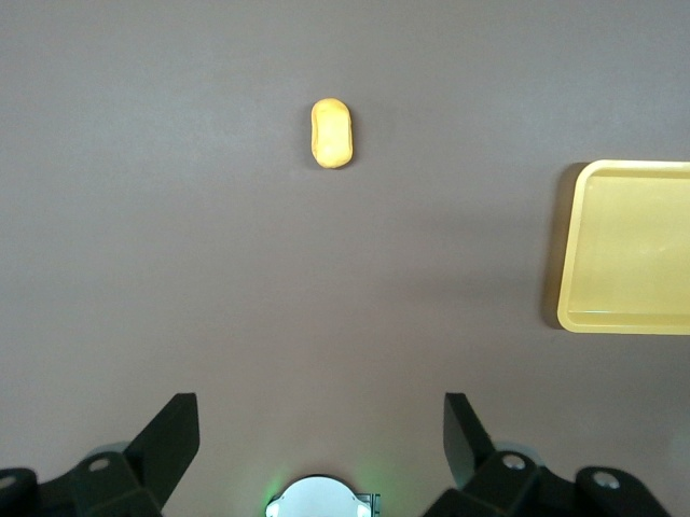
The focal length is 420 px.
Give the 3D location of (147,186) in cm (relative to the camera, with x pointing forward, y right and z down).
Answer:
(62.6, -30.3, -11.5)

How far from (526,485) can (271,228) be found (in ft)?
1.883

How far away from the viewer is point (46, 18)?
57.5cm

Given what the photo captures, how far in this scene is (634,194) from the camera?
618 mm

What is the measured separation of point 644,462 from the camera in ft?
2.342

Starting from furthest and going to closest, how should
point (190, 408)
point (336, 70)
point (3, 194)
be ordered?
point (3, 194)
point (336, 70)
point (190, 408)

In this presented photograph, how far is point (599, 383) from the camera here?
685 mm

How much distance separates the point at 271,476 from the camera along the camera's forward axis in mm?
736

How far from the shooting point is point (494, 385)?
689 mm

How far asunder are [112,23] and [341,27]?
318 mm

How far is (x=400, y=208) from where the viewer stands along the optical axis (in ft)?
2.063

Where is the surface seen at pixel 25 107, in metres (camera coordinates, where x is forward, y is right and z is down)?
(0.602, -0.469, -0.227)

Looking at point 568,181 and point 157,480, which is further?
point 568,181

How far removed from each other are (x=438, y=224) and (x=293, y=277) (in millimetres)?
236

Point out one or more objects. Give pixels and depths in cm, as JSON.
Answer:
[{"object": "potato", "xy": [332, 134], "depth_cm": 55.4}]

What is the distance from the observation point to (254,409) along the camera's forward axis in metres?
0.707

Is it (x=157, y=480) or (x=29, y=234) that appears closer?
(x=157, y=480)

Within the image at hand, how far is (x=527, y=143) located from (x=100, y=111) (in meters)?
0.623
